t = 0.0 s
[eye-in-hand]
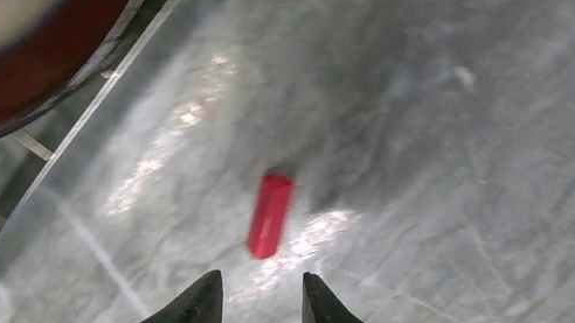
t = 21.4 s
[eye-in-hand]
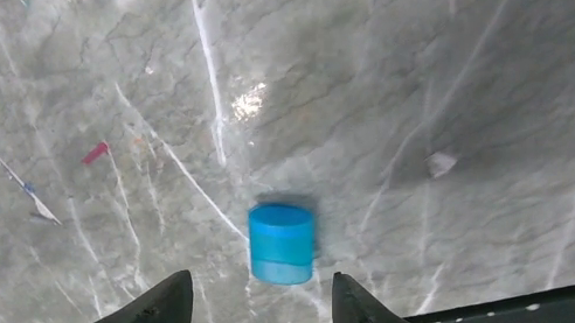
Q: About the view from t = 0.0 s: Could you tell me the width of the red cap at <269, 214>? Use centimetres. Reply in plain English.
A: Just about 1.2 cm.
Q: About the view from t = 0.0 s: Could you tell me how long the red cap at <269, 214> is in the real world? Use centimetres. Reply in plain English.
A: Around 3.3 cm, longest side.
